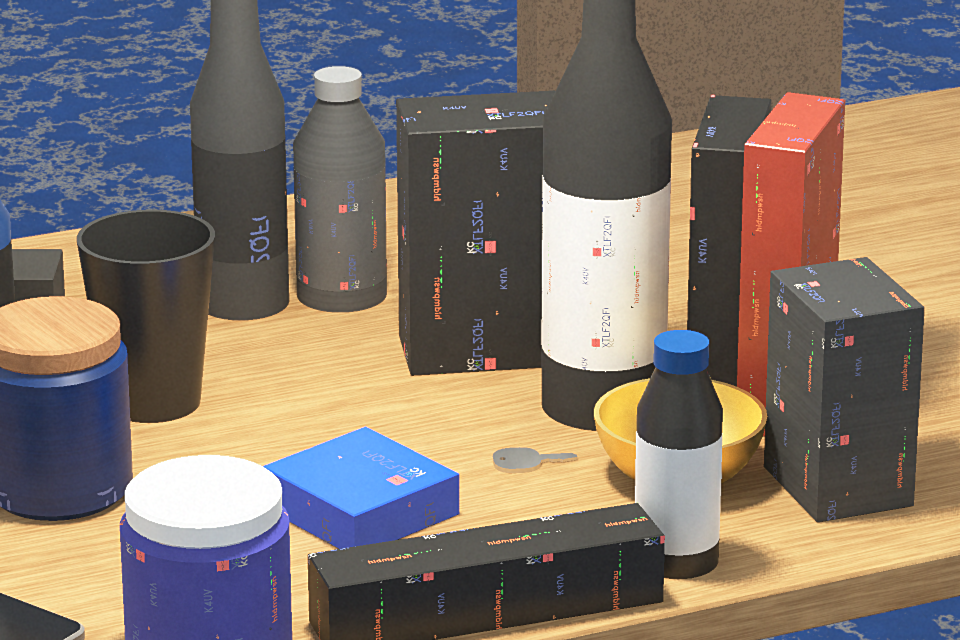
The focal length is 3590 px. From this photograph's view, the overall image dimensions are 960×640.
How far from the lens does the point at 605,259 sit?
83.03 inches

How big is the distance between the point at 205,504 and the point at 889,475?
42.3cm

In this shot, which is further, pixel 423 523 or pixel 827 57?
pixel 827 57

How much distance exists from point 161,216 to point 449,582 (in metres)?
0.382

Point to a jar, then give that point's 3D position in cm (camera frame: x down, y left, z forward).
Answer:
(62, 409), at (5.0, 23.5, 201.6)

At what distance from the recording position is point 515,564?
75.61 inches

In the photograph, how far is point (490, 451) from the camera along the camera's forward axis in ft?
6.991

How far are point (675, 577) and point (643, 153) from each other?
0.856ft

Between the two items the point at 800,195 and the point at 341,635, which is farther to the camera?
the point at 800,195

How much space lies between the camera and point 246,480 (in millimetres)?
1881

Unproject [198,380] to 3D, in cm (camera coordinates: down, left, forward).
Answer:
(3.7, 17.1, 217.5)

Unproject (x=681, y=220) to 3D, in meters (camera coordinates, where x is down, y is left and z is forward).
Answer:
(-0.068, -0.138, 2.455)

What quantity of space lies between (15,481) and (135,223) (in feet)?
0.708

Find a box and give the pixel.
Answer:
(488, 577)

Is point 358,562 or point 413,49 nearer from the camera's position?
point 358,562

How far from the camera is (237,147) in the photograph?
225.5cm

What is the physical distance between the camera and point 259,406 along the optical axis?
7.177ft

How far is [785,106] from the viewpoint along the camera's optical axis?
2.131 metres

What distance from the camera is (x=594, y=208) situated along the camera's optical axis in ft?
6.879
